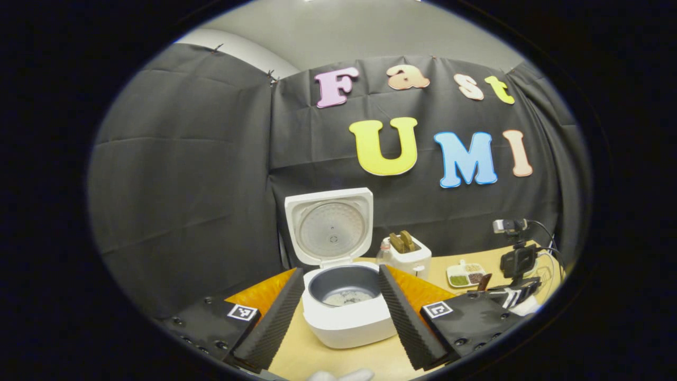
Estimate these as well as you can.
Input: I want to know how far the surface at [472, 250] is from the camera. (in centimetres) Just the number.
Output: 69.8
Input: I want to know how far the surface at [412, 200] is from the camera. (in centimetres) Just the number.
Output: 79.4
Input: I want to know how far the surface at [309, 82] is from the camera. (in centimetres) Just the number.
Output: 94.1
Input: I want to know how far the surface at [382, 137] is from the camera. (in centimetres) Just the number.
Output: 82.0
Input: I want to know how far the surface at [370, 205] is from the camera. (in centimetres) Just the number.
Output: 50.2
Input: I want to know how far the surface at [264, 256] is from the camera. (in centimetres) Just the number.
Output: 84.0
